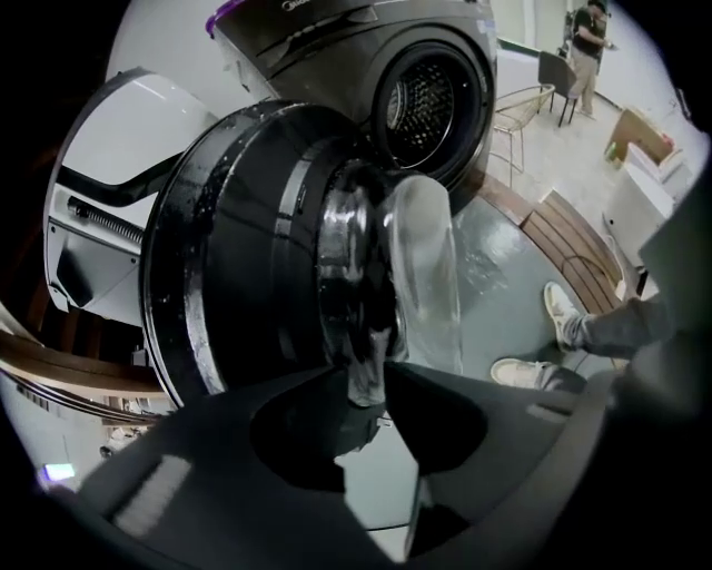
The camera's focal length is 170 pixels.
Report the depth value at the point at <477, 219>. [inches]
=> about 25.1 in
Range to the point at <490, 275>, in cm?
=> about 56.7 cm
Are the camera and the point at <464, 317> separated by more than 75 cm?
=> no
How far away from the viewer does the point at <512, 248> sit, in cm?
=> about 55.1 cm
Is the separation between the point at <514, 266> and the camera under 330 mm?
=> no
